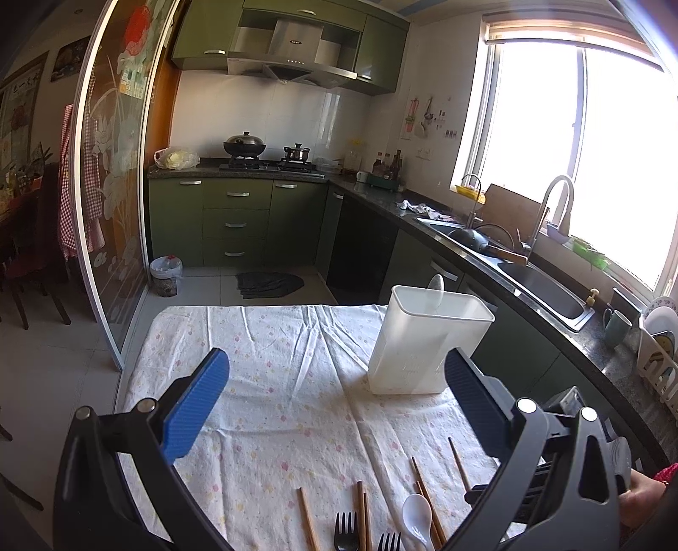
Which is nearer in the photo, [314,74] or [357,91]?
[314,74]

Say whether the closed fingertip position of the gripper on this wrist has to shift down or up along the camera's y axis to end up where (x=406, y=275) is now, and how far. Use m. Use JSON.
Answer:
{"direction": "up", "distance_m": 0.047}

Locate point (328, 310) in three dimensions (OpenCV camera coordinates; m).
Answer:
(-0.016, 0.066, 0.532)

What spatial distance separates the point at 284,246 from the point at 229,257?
1.418 feet

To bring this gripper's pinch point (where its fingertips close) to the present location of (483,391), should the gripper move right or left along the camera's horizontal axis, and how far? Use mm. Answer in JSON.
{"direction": "right", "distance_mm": 50}

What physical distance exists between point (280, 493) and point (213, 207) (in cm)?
173.7

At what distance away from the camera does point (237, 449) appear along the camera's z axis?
246mm

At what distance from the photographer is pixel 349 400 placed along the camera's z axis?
0.348 meters

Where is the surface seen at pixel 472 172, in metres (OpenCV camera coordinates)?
(0.906, -0.703, 1.460)

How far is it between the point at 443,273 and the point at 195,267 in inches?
66.54

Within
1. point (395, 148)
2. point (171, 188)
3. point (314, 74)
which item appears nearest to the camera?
point (171, 188)

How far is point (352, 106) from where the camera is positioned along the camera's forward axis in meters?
2.050

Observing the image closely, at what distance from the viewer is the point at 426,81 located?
1483 mm

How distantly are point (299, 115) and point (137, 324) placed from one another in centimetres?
204.8

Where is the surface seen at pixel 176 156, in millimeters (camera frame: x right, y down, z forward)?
(-1070, -818, 1362)

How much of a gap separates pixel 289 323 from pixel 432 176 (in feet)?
5.164

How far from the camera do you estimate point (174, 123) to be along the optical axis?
5.114ft

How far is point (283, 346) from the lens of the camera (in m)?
0.424

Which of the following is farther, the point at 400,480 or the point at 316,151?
the point at 316,151

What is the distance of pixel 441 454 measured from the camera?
0.278 m

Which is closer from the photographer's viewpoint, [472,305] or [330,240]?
[472,305]

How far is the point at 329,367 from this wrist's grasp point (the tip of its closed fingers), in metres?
0.289

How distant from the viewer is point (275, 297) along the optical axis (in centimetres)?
179.4

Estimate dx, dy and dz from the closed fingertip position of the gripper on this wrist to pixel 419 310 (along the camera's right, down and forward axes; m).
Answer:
(0.115, 0.010, 0.215)

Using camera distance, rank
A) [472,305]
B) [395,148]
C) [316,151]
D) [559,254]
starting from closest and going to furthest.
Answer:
1. [472,305]
2. [559,254]
3. [395,148]
4. [316,151]

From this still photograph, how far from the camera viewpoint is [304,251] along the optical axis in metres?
2.043

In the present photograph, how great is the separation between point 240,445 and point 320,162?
2.322 metres
